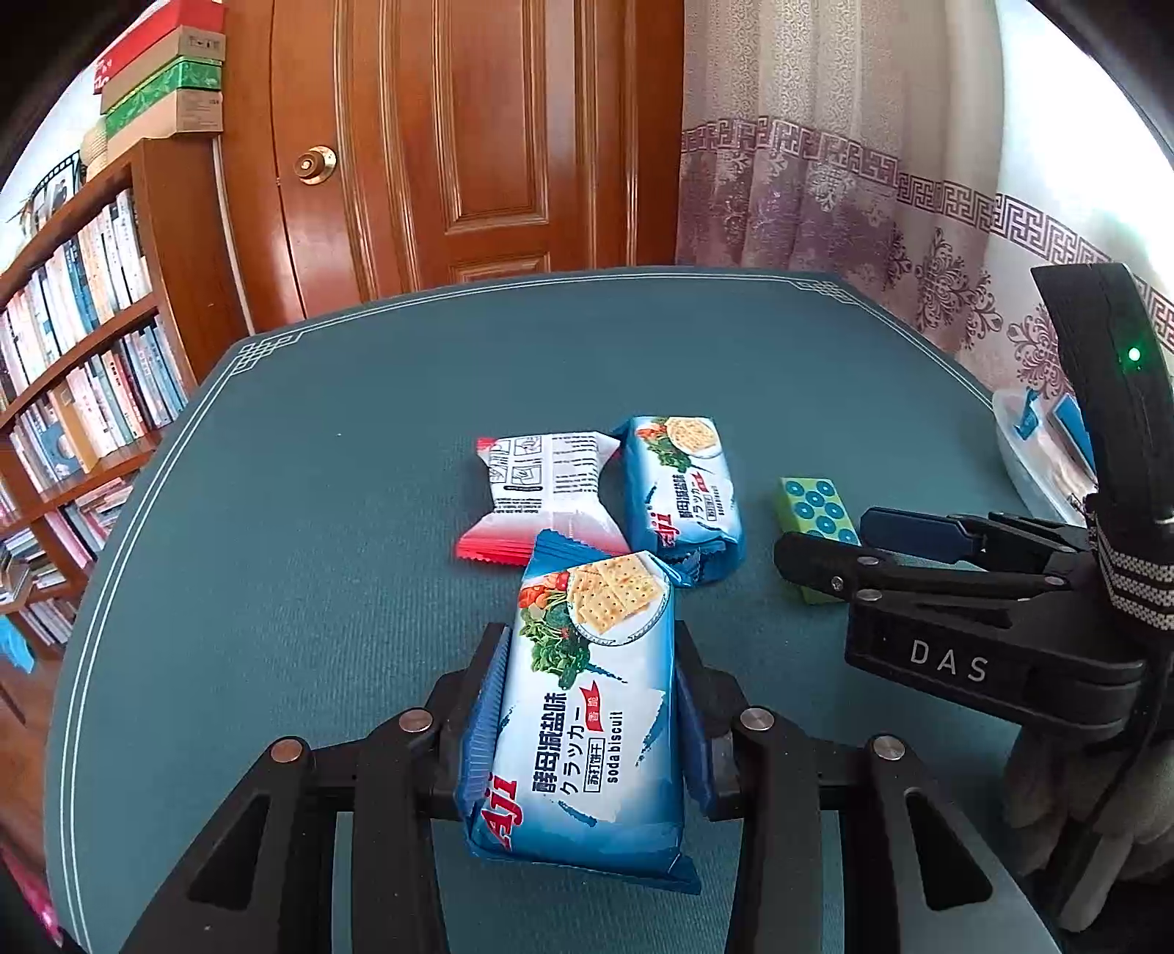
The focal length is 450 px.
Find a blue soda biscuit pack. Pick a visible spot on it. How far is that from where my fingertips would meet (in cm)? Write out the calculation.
Where the fingertips would meet: at (590, 633), depth ≈ 13.1 cm
Blue soda biscuit pack: at (682, 508), depth ≈ 17.3 cm
Ahead = object depth - fingertip depth = 17.3 - 13.1 = 4.2 cm
Right of the fingertips ≈ 3.6 cm
Down from the fingertips ≈ -3.8 cm
Distance = √(ahead² + right² + down²) = √(4.2² + 3.6² + (-3.8)²) = 6.7 cm
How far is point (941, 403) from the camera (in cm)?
28.8
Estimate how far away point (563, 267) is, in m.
0.76
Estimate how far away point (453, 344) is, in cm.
32.0
